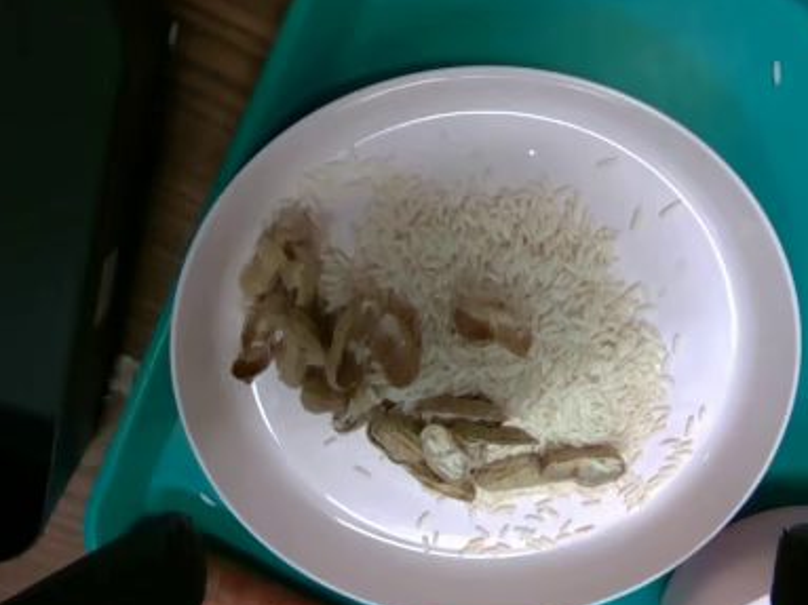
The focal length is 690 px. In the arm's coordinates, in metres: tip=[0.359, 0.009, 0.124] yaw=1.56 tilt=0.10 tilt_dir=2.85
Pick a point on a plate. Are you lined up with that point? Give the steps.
Plate: pixel (496, 127)
Spot straight below the gripper: (478, 289)
Error right in the image ~ 0.006 m
Error up in the image ~ 0.044 m
Image right, in the arm's axes = (cos(yaw), sin(yaw)) = (cos(1.56), sin(1.56)) = (0.011, 1.000)
Image up, in the arm's axes = (-sin(yaw), cos(yaw)) = (-1.000, 0.011)
Move = error right * image right + error up * image up = 0.006 * (0.011, 1.000) + 0.044 * (-1.000, 0.011) = (-0.044, 0.006) m
New position = tip + move = (0.359, 0.009) + (-0.044, 0.006) = (0.315, 0.015) m
Length of the move = sqrt((-0.044)**2 + 0.006**2) = 0.044 m
Lined up (within 0.02 m)? 0.044 >= 0.02, so no
